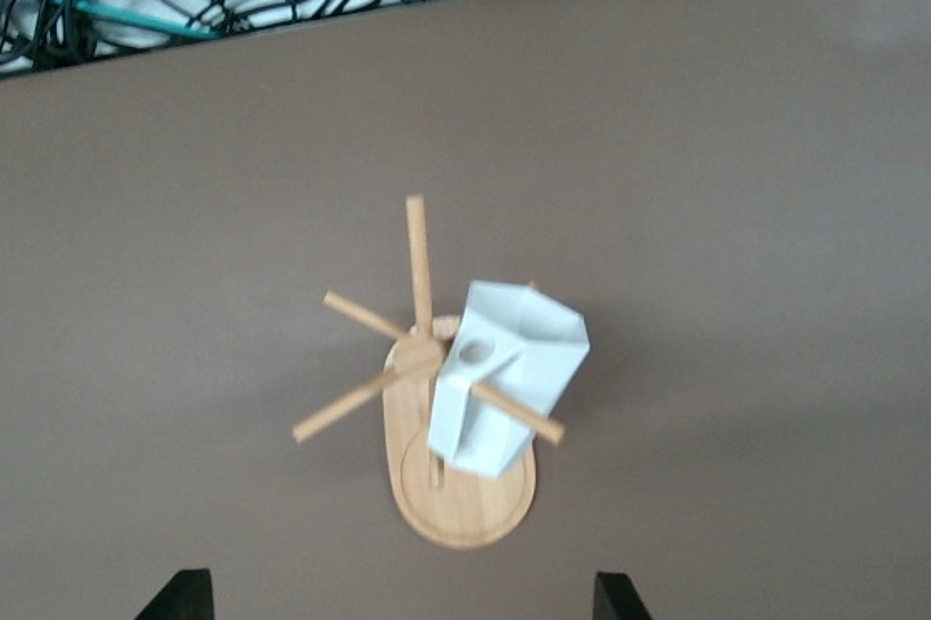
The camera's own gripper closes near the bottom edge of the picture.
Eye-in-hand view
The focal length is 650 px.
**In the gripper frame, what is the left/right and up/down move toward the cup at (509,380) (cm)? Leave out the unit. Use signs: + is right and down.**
[4.7, -3.6]

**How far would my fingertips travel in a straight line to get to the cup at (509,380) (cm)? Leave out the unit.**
21.9

